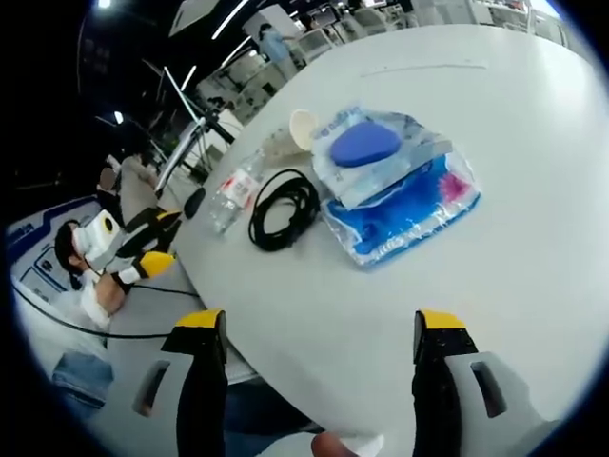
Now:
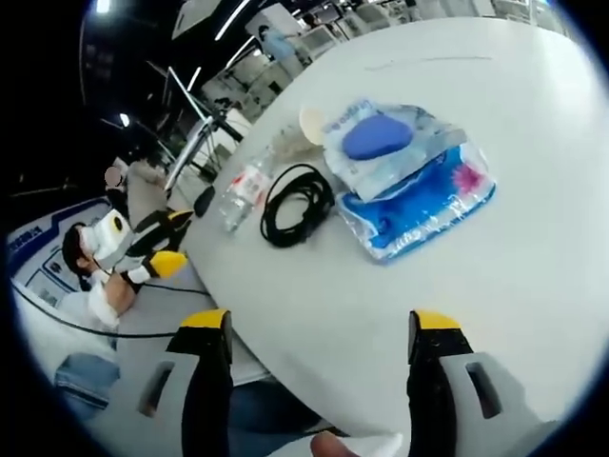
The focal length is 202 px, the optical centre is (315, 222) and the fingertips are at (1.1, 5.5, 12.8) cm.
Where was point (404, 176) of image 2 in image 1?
[388, 185]
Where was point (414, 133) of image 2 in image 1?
[402, 142]
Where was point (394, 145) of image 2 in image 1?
[383, 152]
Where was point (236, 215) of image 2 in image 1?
[225, 218]
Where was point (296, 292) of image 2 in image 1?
[282, 296]
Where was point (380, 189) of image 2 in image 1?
[364, 197]
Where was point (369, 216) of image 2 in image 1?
[354, 223]
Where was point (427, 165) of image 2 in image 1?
[412, 173]
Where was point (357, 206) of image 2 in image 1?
[341, 212]
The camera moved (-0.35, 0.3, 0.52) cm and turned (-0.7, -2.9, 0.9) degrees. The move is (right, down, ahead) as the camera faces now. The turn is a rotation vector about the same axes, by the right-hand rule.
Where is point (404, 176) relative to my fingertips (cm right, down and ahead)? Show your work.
In image 1: (388, 185)
Lens distortion: small
Corrected for the turn = (388, 185) rotated by (0.7, 2.9, -0.9) degrees = (399, 180)
Disparity in x = 399 - 404 = -5 px, too small to triangulate
Estimated depth ≈ 15.0 cm
Right of the camera ≈ 7.3 cm
Down from the camera ≈ -3.7 cm
Offset = (right, down, depth) - fingertips = (7.3, -3.7, 15.0) - (1.1, 5.5, 12.8) = (6.2, -9.2, 2.2) cm
Is that point where the fingertips would close? no
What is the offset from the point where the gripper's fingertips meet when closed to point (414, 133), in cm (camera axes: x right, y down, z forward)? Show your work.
In image 1: (402, 142)
Lens distortion: too large to triangulate
Estimated depth ≈ 16.2 cm
Right of the camera ≈ 9.4 cm
Down from the camera ≈ -8.5 cm
Offset = (right, down, depth) - fingertips = (9.4, -8.5, 16.2) - (1.1, 5.5, 12.8) = (8.3, -14.0, 3.4) cm
Is that point where the fingertips would close? no
